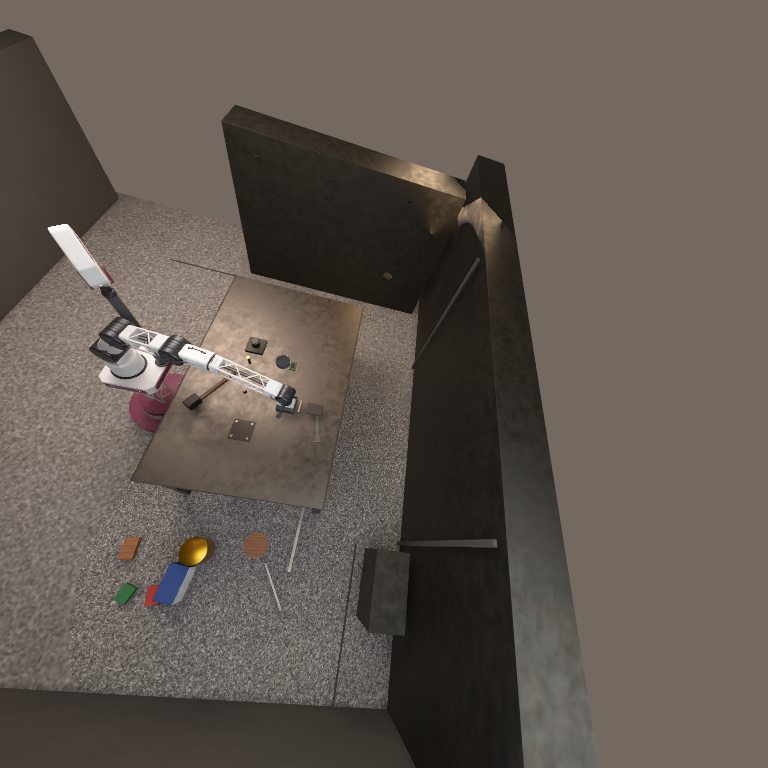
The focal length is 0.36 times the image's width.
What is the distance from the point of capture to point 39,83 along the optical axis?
2.597 meters

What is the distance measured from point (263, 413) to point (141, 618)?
5.236ft

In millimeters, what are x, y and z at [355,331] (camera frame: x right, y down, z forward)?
(-242, -446, 2566)

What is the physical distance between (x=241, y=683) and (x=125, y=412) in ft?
7.323

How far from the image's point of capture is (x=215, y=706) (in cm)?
186.4

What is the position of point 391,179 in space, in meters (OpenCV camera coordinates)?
(0.062, -1.697, 2.506)

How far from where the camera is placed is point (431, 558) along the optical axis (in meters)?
1.912

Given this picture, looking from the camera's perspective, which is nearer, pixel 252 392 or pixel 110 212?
pixel 252 392

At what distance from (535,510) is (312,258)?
3104mm

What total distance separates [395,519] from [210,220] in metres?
4.151

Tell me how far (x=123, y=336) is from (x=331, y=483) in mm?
1830

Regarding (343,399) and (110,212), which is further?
(110,212)

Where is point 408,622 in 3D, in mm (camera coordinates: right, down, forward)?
(167, 1623, 2056)

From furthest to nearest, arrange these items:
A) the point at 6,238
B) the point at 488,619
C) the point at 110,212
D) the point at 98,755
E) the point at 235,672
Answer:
the point at 110,212 > the point at 6,238 > the point at 235,672 > the point at 98,755 > the point at 488,619

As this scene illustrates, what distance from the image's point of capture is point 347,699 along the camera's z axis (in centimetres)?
208.2

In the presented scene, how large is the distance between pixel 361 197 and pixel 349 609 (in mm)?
3390

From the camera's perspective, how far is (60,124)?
2829mm

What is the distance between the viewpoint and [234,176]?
8.632 ft

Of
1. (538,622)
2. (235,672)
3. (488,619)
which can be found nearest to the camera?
(538,622)

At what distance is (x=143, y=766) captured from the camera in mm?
1333

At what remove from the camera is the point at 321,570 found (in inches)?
94.03

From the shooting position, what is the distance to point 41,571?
2027 millimetres
